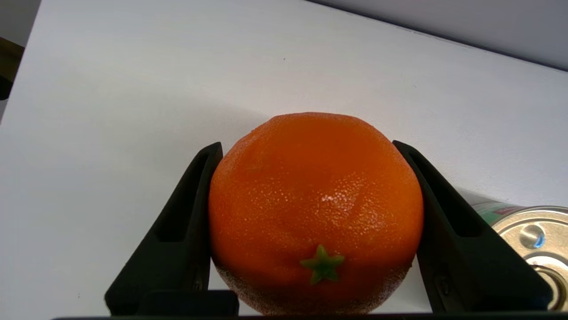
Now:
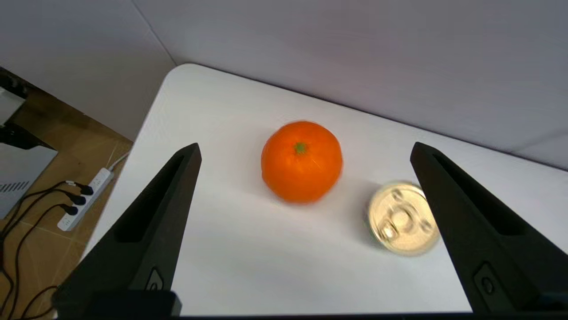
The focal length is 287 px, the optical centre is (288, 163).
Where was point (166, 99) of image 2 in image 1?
[59, 21]
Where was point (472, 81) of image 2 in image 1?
out of view
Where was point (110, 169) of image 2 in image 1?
hidden
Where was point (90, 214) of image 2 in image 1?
hidden
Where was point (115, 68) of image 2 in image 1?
out of view
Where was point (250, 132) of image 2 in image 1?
[222, 87]
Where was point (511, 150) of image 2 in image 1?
out of view
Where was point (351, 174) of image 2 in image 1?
hidden
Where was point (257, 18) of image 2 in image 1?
out of view
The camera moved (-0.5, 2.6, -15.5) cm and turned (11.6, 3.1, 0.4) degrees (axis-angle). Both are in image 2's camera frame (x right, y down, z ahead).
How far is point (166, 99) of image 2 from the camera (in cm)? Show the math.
Same point in image 1: (59, 21)
Lens distortion: small
With the camera's turn undone = (59, 21) rotated by (-11.6, -3.1, -0.4) degrees = (50, 85)
Parallax in x = 50 − 166 = -116 px
Pixels from centre = 50 − 288 = -238 px
Depth = (focal length × move right − pixels from centre × move ahead) ÷ parallax = (287 × (-0.5) − (-238) × (-15.5)) ÷ (-116) = (-143.5 − 3689) ÷ (-116) = -3832.5 ÷ (-116) = 33.0 cm
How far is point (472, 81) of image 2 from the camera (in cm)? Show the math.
Same point in image 1: out of view, so can't triangulate
Estimated depth ≈ 22.9 cm
